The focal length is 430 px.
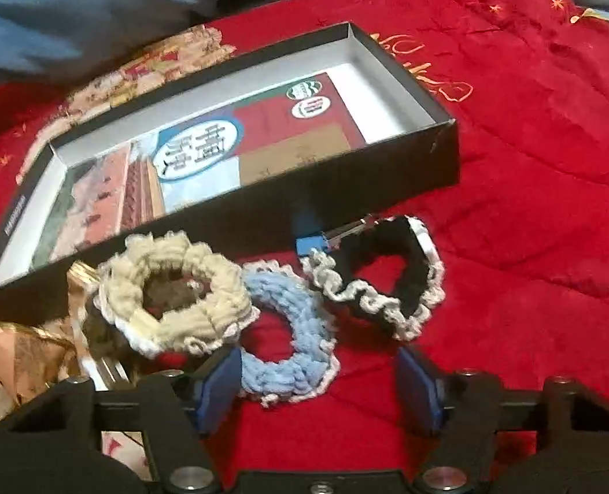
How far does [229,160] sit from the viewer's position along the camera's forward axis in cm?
29.9

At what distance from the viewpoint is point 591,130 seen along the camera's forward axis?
9.00 inches

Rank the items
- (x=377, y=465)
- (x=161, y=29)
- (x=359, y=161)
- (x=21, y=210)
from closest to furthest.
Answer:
(x=377, y=465)
(x=359, y=161)
(x=21, y=210)
(x=161, y=29)

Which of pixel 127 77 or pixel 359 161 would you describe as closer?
pixel 359 161

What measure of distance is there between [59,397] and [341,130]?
0.807 feet

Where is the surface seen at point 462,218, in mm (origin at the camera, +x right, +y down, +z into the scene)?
(77, -14, 202)

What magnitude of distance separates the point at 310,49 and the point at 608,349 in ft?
1.099

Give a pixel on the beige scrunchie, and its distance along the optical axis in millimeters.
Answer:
(175, 294), 186 millimeters

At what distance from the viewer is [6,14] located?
0.468 metres

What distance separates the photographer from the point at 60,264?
0.212m

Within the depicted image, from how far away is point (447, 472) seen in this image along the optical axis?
0.056m

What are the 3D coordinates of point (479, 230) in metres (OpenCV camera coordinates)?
(0.084, -0.008, 0.196)

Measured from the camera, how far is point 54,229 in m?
0.311

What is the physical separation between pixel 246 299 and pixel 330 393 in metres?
0.051

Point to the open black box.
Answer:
(432, 162)

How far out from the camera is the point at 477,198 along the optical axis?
206mm

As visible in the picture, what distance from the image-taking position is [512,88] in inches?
10.98

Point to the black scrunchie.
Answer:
(380, 282)

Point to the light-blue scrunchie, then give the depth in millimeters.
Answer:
(291, 332), 188 millimeters

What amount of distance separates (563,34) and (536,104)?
0.153 m

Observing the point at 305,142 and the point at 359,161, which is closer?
the point at 359,161
